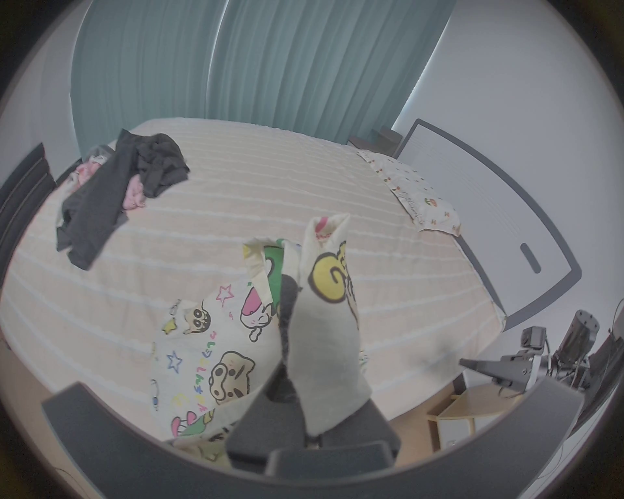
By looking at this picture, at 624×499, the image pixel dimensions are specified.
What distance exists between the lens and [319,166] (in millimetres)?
730

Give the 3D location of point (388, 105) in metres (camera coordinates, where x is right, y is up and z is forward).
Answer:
(0.729, 1.360, 1.196)

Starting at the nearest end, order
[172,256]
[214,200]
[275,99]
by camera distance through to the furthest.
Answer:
[172,256] < [214,200] < [275,99]

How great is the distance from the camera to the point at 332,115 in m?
1.25

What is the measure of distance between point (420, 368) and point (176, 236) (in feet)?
1.98

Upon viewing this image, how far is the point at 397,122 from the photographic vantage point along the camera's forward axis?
1283mm

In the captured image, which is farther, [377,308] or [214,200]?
[214,200]

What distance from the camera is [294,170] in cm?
63.0

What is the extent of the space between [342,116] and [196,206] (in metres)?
1.48

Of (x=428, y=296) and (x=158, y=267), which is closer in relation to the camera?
(x=158, y=267)

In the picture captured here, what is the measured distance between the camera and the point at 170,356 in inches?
5.90

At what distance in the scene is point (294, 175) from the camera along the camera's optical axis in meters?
0.60

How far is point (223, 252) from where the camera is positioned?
319mm

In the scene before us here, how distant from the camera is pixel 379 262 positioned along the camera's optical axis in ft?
1.44

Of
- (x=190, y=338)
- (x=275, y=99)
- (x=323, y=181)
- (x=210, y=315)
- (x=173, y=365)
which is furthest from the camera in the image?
(x=275, y=99)

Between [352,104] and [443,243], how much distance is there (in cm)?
138.9

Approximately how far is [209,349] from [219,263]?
16.6 cm

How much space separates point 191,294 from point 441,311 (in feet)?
2.03

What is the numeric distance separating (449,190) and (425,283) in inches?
32.35

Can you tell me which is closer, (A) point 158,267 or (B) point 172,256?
(A) point 158,267

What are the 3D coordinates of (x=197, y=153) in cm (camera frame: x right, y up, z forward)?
(-45.2, 38.4, 53.7)

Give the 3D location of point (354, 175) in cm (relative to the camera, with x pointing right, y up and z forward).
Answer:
(21.4, 36.5, 78.2)

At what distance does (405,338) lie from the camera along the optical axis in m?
0.32
